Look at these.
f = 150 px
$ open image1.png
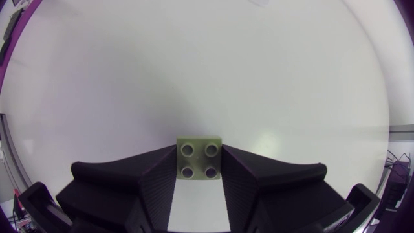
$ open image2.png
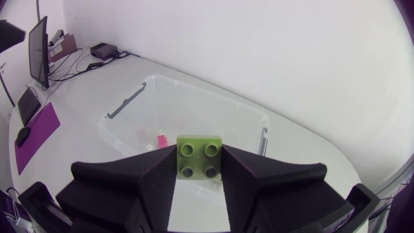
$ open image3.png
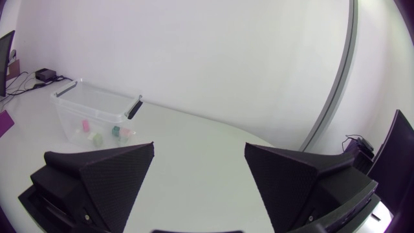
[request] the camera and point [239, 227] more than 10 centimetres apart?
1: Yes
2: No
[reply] 1
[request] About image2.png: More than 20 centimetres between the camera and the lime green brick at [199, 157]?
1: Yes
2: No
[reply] 2
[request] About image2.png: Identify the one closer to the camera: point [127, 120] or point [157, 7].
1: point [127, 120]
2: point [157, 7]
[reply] 1
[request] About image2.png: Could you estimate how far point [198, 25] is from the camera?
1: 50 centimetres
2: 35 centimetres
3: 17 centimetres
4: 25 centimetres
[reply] 1
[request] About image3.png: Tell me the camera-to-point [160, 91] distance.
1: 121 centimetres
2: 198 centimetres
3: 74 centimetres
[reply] 3
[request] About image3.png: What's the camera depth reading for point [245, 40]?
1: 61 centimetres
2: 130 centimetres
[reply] 1
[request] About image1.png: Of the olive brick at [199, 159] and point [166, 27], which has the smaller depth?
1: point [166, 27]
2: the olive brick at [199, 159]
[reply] 2
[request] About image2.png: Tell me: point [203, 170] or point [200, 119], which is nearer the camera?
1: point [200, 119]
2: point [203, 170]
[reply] 2
